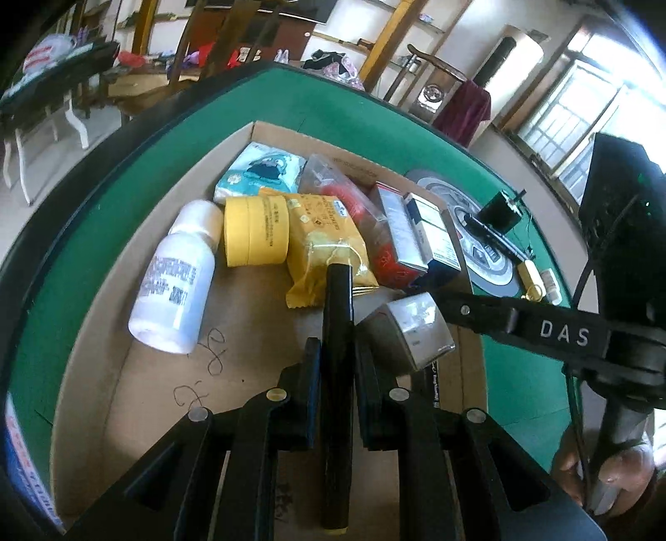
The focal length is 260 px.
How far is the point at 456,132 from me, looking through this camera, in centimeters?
97.6 centimeters
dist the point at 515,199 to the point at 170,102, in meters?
0.498 meters
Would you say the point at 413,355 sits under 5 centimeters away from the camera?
no
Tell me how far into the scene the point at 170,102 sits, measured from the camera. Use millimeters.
202 millimeters
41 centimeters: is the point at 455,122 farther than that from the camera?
yes
